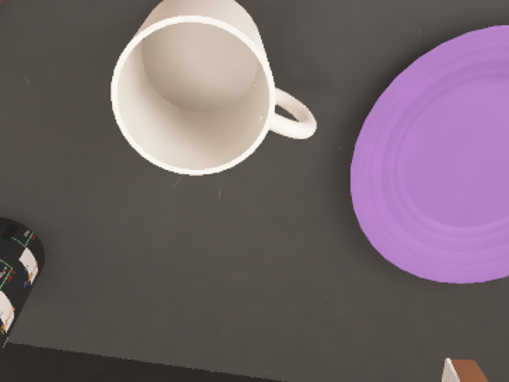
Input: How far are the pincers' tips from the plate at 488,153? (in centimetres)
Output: 38.6 cm.
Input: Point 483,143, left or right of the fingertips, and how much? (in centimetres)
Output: Right 19.8 cm.
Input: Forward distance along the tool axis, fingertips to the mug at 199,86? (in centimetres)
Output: 31.3 cm.
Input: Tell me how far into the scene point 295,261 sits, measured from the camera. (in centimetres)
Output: 48.5 cm.
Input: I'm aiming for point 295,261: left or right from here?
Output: Right.
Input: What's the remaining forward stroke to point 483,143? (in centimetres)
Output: 31.7 cm.
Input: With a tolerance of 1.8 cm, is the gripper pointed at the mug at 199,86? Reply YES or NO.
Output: NO.
